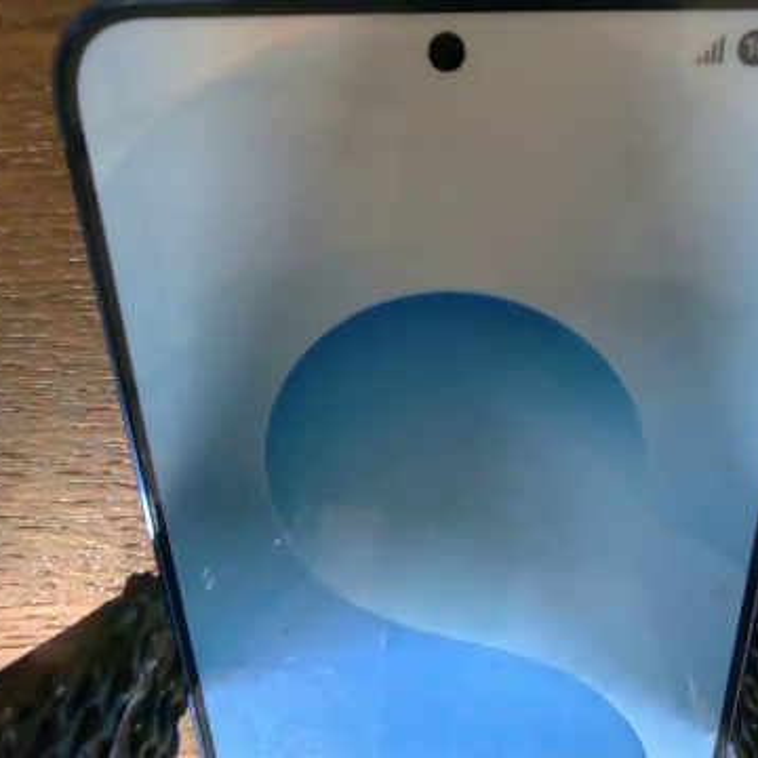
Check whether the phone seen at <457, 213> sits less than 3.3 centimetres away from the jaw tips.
no

